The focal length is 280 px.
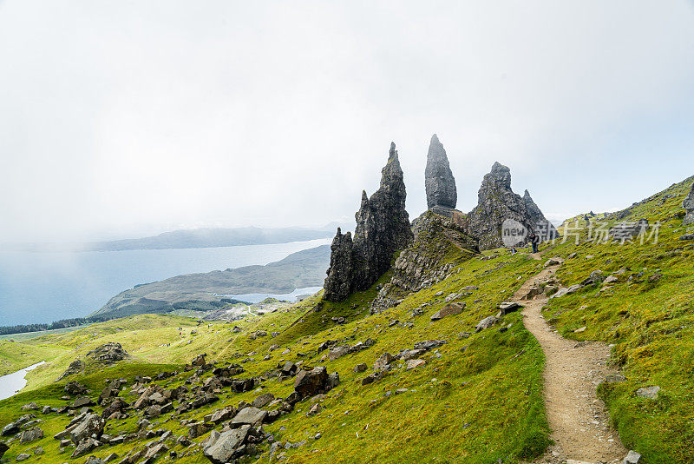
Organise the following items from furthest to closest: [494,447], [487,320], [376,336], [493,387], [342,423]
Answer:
1. [376,336]
2. [487,320]
3. [342,423]
4. [493,387]
5. [494,447]

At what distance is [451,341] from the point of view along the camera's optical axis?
4091cm

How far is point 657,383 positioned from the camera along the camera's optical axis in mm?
16625

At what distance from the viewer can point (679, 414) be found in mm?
13969

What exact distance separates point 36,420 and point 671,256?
137908 mm

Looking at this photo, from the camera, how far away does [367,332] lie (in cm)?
7994

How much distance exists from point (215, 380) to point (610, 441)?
79.5 metres

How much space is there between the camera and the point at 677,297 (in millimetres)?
24875

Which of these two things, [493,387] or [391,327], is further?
[391,327]

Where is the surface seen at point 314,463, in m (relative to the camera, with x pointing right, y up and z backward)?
(-2.82, -20.04, -23.97)

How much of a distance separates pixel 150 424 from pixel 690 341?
7685 centimetres

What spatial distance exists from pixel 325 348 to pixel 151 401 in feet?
148

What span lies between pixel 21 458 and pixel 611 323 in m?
99.4

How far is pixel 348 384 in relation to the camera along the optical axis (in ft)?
135

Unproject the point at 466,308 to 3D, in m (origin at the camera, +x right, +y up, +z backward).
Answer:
(24.10, -15.51, -55.84)

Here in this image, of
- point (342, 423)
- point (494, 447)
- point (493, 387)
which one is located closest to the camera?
point (494, 447)

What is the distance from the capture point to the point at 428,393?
28.7m

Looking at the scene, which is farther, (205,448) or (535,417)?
(205,448)

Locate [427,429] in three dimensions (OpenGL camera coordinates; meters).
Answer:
(6.37, -15.66, -21.94)

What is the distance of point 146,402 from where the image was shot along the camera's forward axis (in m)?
69.1

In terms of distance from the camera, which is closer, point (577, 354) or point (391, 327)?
point (577, 354)

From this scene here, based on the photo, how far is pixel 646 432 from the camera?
45.6 feet

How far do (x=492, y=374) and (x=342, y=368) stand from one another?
3153 centimetres
